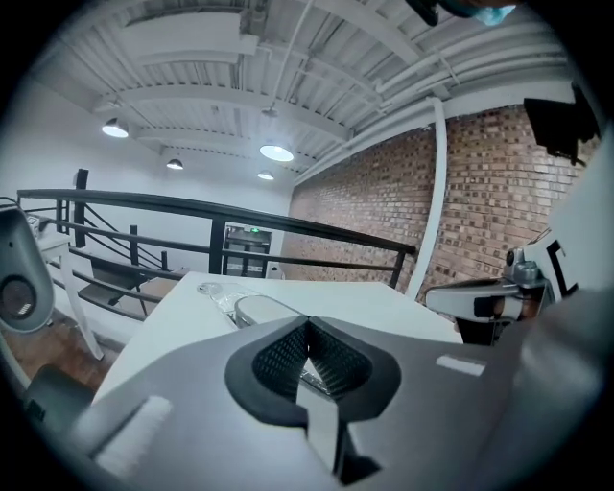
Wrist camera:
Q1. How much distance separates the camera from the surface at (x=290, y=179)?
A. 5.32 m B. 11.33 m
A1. A. 5.32 m

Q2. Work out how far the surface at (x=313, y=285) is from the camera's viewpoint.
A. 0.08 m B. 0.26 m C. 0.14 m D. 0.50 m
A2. D. 0.50 m

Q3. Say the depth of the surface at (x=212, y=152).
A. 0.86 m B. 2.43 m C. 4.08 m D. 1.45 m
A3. C. 4.08 m

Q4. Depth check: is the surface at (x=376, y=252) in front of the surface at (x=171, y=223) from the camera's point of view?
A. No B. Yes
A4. B. Yes

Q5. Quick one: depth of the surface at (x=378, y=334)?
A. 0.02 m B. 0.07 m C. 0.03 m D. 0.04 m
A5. B. 0.07 m

